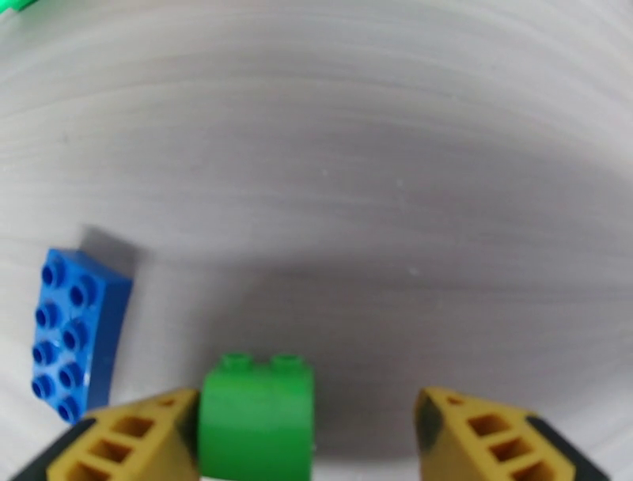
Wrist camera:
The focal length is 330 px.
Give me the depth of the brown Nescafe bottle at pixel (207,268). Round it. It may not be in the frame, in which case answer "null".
null
